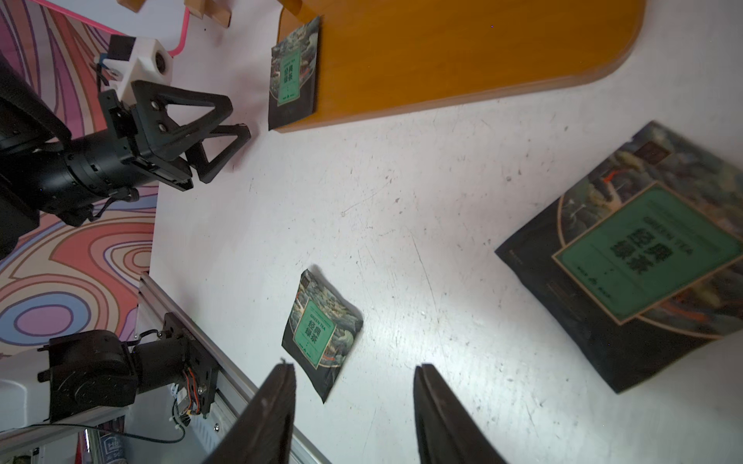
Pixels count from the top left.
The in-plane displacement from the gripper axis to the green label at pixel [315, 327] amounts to 1.6 inches left and 3.6 inches down.
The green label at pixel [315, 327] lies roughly 5.9 inches from the fingertips.
